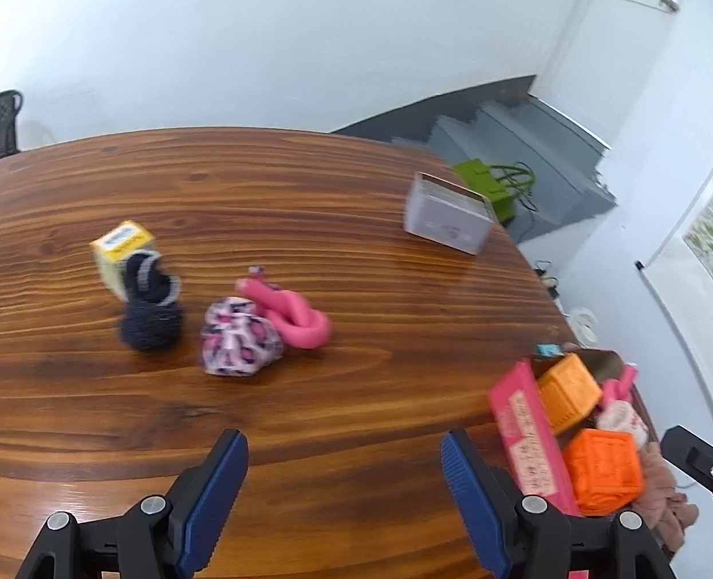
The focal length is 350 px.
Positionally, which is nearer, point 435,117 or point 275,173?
point 275,173

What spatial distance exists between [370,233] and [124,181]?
355 mm

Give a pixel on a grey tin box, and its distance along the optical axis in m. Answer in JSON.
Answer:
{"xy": [448, 220], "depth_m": 0.439}

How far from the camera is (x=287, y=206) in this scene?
434 mm

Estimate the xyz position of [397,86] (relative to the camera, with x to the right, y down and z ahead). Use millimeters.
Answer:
(219, -1071, 1623)

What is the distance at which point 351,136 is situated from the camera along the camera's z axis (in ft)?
5.927

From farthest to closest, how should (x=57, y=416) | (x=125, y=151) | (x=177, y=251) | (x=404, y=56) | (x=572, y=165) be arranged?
(x=404, y=56) > (x=572, y=165) > (x=125, y=151) > (x=177, y=251) > (x=57, y=416)

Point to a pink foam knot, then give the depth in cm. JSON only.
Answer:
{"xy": [291, 315], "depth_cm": 28.9}

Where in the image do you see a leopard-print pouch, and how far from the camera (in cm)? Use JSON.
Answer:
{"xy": [239, 341], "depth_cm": 23.6}

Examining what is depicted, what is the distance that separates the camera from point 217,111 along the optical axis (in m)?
1.559

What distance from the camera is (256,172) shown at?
48.0cm

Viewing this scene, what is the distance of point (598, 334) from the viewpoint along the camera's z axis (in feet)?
2.020

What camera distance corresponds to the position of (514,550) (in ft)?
0.185

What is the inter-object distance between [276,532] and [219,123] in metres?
1.888

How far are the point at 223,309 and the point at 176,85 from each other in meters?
1.745

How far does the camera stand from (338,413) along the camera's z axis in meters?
0.256

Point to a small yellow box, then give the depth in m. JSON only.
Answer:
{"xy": [122, 252], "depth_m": 0.248}

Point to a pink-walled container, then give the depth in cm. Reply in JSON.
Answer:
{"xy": [526, 438], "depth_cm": 24.5}

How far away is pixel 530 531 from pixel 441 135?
6.405ft

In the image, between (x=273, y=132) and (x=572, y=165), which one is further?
(x=572, y=165)

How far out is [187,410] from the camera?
22.5 centimetres

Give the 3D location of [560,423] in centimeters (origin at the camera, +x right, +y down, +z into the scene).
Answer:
(18.9, 11.5, 26.6)
